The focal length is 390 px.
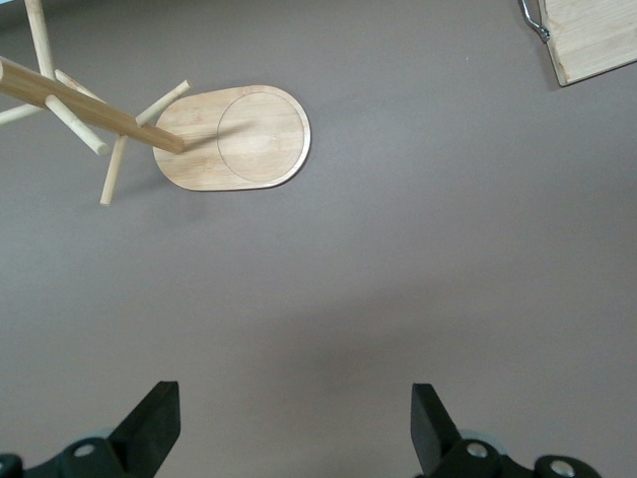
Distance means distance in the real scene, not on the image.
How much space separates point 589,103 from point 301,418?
572mm

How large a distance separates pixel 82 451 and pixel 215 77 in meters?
0.52

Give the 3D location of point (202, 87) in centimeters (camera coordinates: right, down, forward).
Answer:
(-15.8, -20.6, 53.6)

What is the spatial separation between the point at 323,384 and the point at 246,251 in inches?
8.49

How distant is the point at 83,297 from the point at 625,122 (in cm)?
77.5

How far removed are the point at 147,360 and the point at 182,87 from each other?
39.2cm

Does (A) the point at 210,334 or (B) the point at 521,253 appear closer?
(B) the point at 521,253

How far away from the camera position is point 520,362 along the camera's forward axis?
1.731ft

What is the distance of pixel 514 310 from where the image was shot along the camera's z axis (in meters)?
0.52

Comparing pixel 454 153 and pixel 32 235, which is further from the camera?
pixel 32 235

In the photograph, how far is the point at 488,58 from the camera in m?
0.50

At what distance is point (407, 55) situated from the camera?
511 mm

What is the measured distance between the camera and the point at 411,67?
1.678 feet

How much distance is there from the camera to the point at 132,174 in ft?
1.82

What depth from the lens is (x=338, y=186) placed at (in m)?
0.53

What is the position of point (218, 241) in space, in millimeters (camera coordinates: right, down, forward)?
(-139, 3, 550)

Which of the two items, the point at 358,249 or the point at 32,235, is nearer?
the point at 358,249

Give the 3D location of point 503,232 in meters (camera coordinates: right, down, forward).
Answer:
(0.245, -0.008, 0.517)

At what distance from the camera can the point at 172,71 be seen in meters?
0.54

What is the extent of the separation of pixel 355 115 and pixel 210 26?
230mm

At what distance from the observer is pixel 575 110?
0.50m
